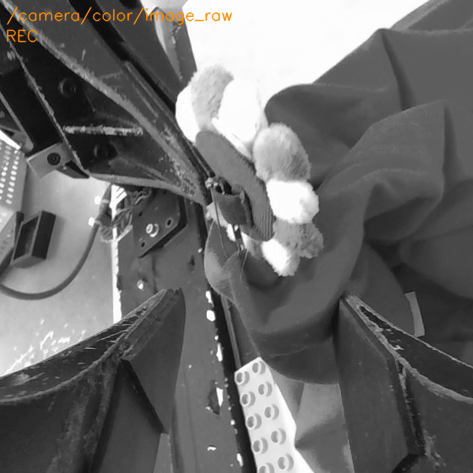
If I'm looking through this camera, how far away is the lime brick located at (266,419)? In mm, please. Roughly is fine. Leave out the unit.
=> 281
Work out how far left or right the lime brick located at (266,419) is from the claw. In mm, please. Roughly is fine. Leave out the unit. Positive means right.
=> 5
